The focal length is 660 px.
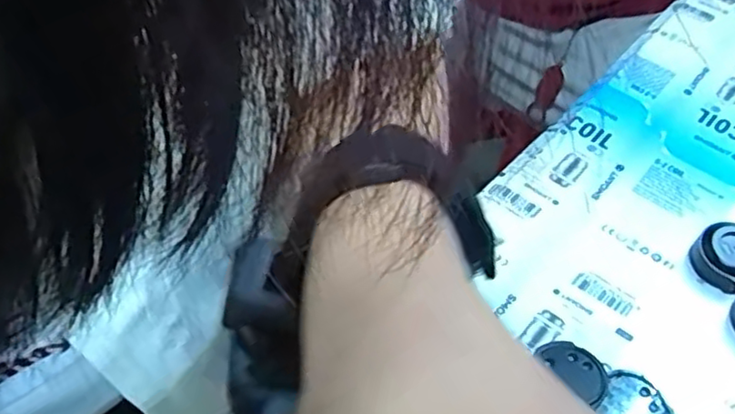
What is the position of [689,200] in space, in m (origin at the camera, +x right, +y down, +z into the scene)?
(0.152, -0.003, 0.302)

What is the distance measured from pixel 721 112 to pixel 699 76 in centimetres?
2.9

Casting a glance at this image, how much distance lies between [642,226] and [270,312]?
0.186m

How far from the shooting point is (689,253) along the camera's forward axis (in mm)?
279

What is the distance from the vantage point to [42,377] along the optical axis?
0.676 ft

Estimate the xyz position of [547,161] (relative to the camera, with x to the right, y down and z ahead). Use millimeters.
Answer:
(89, -21, 320)

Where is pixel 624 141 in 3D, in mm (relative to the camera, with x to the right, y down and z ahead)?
(130, -32, 327)

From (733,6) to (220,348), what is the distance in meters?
0.362

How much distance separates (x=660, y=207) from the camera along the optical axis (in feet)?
0.984

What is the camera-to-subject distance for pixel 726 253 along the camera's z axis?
0.885 feet

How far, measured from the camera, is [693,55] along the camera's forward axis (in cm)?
36.9

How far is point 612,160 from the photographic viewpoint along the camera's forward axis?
0.318 m

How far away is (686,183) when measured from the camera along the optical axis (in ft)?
1.012

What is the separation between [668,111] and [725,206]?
0.213 feet

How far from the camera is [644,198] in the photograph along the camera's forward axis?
30.4 cm

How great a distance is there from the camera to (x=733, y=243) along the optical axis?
26.9cm
